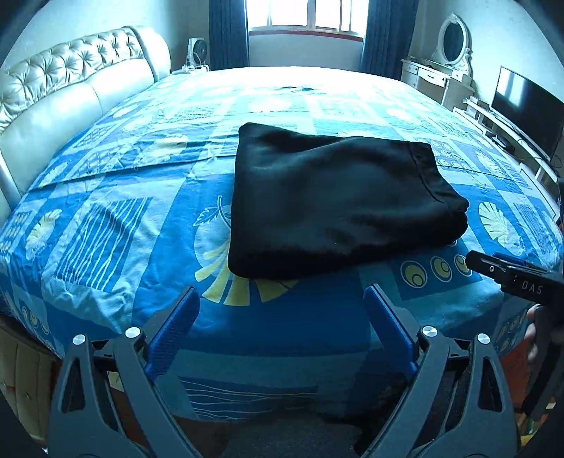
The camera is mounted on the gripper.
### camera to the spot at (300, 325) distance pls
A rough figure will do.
0.17 metres or so.

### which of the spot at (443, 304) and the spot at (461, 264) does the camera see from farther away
The spot at (461, 264) is further.

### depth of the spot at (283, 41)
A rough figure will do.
Close to 2.05 metres.

